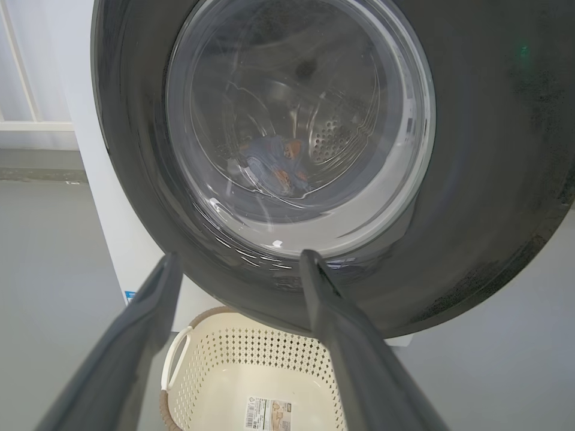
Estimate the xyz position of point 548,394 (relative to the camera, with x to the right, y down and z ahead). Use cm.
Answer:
(45.8, 31.5, 54.5)

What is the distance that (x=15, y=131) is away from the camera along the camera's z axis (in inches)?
39.99

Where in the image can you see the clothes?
(280,164)

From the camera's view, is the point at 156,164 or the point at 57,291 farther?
the point at 57,291

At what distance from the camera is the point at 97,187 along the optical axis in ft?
1.28

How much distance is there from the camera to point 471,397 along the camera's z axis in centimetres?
53.0

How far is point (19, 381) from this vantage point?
45.0 cm

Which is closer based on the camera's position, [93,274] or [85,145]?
[85,145]

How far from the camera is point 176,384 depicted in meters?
0.41

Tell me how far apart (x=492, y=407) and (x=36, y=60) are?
1.55 meters

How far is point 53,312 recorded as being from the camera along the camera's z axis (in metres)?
0.58

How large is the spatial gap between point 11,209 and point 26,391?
2.439 ft

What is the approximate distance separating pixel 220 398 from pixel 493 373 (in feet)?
1.65

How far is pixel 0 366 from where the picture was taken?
46.5cm

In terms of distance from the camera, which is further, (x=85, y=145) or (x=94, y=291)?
(x=94, y=291)

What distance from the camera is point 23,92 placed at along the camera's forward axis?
933mm

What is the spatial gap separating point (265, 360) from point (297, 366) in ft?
0.20

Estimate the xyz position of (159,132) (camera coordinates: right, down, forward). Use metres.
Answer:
(-0.164, -0.107, 0.353)
